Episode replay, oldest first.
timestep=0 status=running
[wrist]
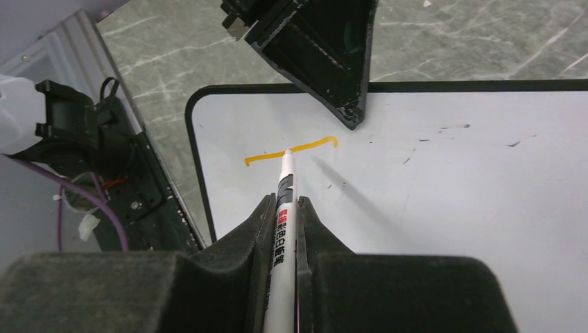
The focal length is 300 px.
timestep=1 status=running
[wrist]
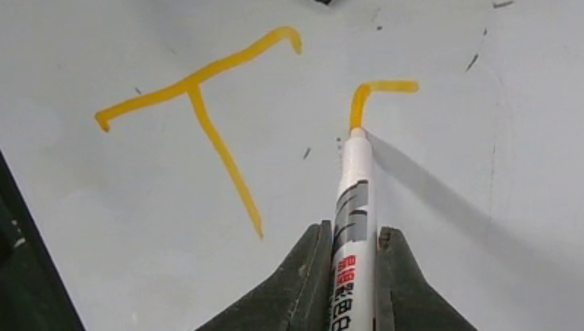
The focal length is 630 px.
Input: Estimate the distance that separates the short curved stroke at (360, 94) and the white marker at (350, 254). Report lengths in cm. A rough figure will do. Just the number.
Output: 6
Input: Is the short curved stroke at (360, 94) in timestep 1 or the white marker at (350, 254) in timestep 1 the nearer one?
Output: white marker
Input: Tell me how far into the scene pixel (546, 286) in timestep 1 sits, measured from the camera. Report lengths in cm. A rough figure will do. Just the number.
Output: 20
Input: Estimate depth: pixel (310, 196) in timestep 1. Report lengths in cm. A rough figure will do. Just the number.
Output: 20
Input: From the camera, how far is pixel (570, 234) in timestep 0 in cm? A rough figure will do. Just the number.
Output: 20
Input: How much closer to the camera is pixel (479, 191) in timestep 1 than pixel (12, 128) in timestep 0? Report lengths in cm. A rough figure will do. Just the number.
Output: 8
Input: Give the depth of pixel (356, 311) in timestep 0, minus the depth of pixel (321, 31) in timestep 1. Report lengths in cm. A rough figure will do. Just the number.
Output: -14
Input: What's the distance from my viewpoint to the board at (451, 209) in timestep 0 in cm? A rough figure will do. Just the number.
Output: 21
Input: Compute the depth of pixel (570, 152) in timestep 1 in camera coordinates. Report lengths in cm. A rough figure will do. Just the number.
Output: 18
